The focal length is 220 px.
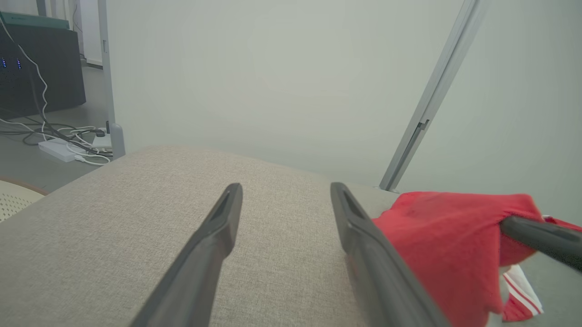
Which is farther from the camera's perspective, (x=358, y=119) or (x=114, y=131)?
(x=114, y=131)

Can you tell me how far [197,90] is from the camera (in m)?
0.712

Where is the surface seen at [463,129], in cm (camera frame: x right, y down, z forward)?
(54.6, -9.2, 69.6)

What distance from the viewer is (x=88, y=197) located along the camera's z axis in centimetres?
28.8

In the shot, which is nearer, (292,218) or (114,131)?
(292,218)

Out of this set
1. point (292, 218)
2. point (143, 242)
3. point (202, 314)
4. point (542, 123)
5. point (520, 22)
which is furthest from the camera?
point (542, 123)

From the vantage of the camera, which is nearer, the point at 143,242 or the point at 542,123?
the point at 143,242

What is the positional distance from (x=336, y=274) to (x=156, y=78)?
30.06 inches

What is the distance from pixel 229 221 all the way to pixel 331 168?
71.8 centimetres

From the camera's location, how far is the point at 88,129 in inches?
46.96

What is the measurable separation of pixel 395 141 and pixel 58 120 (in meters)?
1.786

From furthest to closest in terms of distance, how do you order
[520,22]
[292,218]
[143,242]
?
[520,22]
[292,218]
[143,242]

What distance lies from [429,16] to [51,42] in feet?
5.835

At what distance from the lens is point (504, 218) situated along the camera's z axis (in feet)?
0.385

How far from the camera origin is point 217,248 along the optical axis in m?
0.076

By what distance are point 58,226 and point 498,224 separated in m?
0.390

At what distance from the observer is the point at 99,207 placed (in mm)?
272

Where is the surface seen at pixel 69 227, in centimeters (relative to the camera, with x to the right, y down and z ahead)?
(-24.2, 7.6, 23.9)

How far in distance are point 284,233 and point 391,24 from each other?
61.7 cm

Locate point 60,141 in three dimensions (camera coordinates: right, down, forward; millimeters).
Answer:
(-1128, -89, 1062)

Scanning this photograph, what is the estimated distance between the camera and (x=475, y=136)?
0.701 m

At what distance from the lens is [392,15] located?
0.586 m
